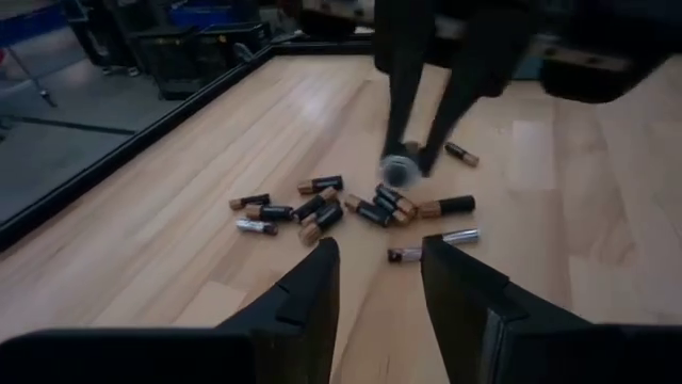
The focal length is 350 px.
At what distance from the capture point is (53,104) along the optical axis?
3210mm

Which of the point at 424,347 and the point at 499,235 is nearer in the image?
the point at 424,347

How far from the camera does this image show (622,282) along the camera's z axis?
0.792ft

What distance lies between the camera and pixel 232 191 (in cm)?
38.9

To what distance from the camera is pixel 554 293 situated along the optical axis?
0.242 m

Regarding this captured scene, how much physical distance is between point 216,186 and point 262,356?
1.272ft

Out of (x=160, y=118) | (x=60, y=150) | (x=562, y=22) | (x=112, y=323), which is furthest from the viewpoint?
(x=60, y=150)

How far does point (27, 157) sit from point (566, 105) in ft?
10.651

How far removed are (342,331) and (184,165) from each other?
1.044 feet

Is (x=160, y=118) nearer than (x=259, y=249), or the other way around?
(x=259, y=249)

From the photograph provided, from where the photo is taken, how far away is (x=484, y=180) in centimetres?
34.4

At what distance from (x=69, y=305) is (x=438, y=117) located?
13.32 inches

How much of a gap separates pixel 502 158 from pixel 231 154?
329 mm

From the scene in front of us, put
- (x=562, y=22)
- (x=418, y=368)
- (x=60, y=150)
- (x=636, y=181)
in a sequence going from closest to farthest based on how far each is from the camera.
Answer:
(x=562, y=22) < (x=418, y=368) < (x=636, y=181) < (x=60, y=150)

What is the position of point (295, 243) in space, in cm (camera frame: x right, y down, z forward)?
(-4.3, 4.4, 31.4)

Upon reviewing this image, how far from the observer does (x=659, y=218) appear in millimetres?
280

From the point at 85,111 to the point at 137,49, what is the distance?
726mm

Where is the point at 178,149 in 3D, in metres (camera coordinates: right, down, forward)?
(-0.231, -0.063, 0.482)

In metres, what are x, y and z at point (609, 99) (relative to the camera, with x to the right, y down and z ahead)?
(0.141, -0.050, 0.180)

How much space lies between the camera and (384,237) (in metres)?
0.305

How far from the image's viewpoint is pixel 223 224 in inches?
13.74

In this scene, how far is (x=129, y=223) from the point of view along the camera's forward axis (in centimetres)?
37.1

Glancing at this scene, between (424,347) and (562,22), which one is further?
(424,347)
